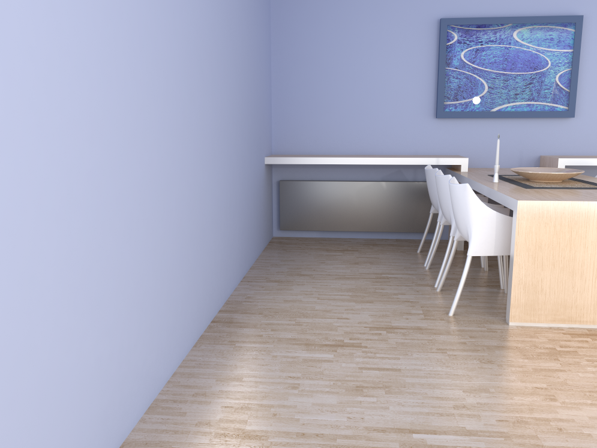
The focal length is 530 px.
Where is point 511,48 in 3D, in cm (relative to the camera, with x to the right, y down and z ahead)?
(195, -161, 487)

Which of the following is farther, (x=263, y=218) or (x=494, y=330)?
(x=263, y=218)

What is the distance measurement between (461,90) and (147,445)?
4232mm

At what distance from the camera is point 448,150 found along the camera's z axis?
203 inches

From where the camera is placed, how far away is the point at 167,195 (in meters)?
2.33

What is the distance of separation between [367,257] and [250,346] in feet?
6.76

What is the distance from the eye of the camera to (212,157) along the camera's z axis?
3076 mm

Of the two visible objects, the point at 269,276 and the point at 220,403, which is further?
the point at 269,276

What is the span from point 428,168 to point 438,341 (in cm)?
211

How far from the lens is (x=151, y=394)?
86.0 inches

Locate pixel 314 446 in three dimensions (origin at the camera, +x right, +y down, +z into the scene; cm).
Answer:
(6, 79, 189)

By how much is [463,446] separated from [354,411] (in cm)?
43

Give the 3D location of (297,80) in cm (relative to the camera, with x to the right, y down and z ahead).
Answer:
(-1, -140, 518)

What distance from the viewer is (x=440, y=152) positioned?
203 inches

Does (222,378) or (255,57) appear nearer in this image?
(222,378)

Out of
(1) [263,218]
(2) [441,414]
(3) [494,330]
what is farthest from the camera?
(1) [263,218]

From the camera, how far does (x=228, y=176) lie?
349cm

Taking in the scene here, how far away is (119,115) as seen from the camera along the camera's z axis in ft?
6.06

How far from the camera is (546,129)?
5028 mm

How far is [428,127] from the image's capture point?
5133mm

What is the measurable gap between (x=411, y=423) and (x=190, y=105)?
5.80ft

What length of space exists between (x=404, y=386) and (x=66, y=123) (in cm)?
170

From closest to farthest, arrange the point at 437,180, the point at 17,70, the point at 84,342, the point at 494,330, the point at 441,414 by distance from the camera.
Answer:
the point at 17,70 < the point at 84,342 < the point at 441,414 < the point at 494,330 < the point at 437,180
